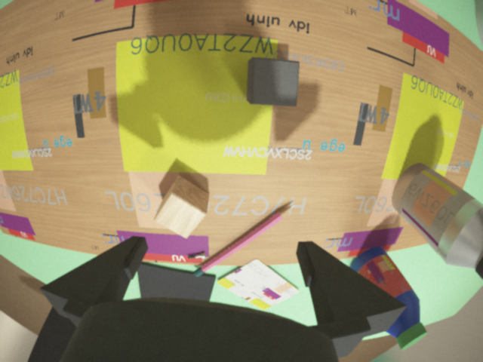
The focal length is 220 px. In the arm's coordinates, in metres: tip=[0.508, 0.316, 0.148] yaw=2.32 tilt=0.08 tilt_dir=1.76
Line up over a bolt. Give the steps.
Bolt: at (198, 256)
Going straight down, the gripper lands at: (221, 184)
Gap right in the image ≈ -0.024 m
Gap up in the image ≈ -0.072 m
Image right, in the arm's axes = (cos(yaw), sin(yaw)) = (cos(2.32), sin(2.32)) = (-0.681, 0.732)
Image up, in the arm's axes = (-sin(yaw), cos(yaw)) = (-0.732, -0.681)
Move = gap right × image right + gap up × image up = -0.024 × (-0.681, 0.732) + (-0.072) × (-0.732, -0.681) = (0.069, 0.031) m
Goal = tip + move = (0.508, 0.316) + (0.069, 0.031) = (0.577, 0.347) m
Distance to move = √(0.069² + 0.031²) = 0.076 m
Lined up already (within 0.02 m)? 0.076 ≥ 0.02, so no
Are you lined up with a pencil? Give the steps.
Pencil: at (243, 241)
Going straight down, the gripper lands at: (221, 184)
Gap right in the image ≈ 0.017 m
Gap up in the image ≈ -0.052 m
Image right, in the arm's axes = (cos(yaw), sin(yaw)) = (cos(2.32), sin(2.32)) = (-0.681, 0.732)
Image up, in the arm's axes = (-sin(yaw), cos(yaw)) = (-0.732, -0.681)
Move = gap right × image right + gap up × image up = 0.017 × (-0.681, 0.732) + (-0.052) × (-0.732, -0.681) = (0.026, 0.048) m
Goal = tip + move = (0.508, 0.316) + (0.026, 0.048) = (0.534, 0.364) m
Distance to move = √(0.026² + 0.048²) = 0.055 m
Lined up (within 0.02 m)? 0.055 ≥ 0.02, so no
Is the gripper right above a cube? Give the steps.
Cube: at (183, 207)
Going straight down, the gripper lands at: (221, 184)
Gap right in the image ≈ -0.025 m
Gap up in the image ≈ -0.002 m
Image right, in the arm's axes = (cos(yaw), sin(yaw)) = (cos(2.32), sin(2.32)) = (-0.681, 0.732)
Image up, in the arm's axes = (-sin(yaw), cos(yaw)) = (-0.732, -0.681)
Move = gap right × image right + gap up × image up = -0.025 × (-0.681, 0.732) + (-0.002) × (-0.732, -0.681) = (0.018, -0.017) m
Goal = tip + move = (0.508, 0.316) + (0.018, -0.017) = (0.526, 0.299) m
Distance to move = √(0.018² + (-0.017)²) = 0.025 m
Lined up (within 0.02 m)? 0.025 ≥ 0.02, so no
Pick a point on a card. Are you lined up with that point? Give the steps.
Card: at (258, 285)
Going straight down, the gripper lands at: (221, 184)
Gap right in the image ≈ 0.036 m
Gap up in the image ≈ -0.123 m
Image right, in the arm's axes = (cos(yaw), sin(yaw)) = (cos(2.32), sin(2.32)) = (-0.681, 0.732)
Image up, in the arm's axes = (-sin(yaw), cos(yaw)) = (-0.732, -0.681)
Move = gap right × image right + gap up × image up = 0.036 × (-0.681, 0.732) + (-0.123) × (-0.732, -0.681) = (0.066, 0.110) m
Goal = tip + move = (0.508, 0.316) + (0.066, 0.110) = (0.574, 0.426) m
Distance to move = √(0.066² + 0.110²) = 0.128 m
Lined up (within 0.02 m)? 0.128 ≥ 0.02, so no
